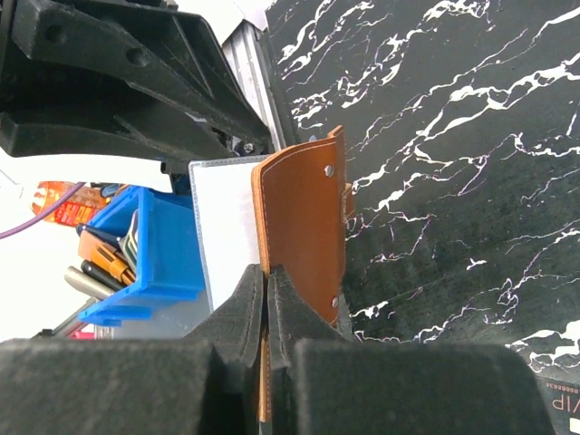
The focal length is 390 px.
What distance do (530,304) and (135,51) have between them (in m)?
0.312

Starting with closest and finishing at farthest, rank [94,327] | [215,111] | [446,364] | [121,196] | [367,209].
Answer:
[446,364]
[215,111]
[367,209]
[121,196]
[94,327]

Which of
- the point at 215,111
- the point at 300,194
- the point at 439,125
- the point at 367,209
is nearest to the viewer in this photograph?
the point at 300,194

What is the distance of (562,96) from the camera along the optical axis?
1.042 ft

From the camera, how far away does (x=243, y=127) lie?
0.204 meters

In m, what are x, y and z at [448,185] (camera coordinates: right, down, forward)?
(0.143, -0.029, 0.364)

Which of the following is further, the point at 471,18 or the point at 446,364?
the point at 471,18

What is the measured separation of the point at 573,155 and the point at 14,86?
0.360 meters

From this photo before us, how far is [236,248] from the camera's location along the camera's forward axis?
0.188m

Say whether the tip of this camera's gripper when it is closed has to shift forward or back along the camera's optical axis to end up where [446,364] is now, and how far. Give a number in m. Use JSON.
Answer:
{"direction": "back", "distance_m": 0.116}

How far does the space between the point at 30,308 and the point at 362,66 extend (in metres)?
1.112

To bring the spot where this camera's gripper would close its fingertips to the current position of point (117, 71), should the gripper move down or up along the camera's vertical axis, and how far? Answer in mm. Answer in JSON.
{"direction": "up", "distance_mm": 85}

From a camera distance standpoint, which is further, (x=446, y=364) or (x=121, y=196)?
(x=121, y=196)

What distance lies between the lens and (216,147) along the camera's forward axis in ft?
0.754

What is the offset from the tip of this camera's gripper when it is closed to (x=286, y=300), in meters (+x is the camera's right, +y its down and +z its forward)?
(0.008, 0.001, -0.045)

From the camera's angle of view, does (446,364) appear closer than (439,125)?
Yes

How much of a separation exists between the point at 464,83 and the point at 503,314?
0.210m

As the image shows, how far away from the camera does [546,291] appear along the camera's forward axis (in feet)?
0.967

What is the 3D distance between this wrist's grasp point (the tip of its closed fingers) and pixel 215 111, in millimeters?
92

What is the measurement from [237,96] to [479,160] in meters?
0.235

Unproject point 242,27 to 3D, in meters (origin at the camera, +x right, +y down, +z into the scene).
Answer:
(-0.083, -0.328, 0.676)

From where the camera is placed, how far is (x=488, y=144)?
0.347 meters

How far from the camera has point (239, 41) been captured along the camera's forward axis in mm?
673

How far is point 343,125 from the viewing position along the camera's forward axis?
465 millimetres

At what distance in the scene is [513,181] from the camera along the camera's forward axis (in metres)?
0.327

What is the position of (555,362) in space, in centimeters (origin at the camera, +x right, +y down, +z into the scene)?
(18.6, 10.2, 28.1)

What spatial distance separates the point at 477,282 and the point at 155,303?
0.455 m
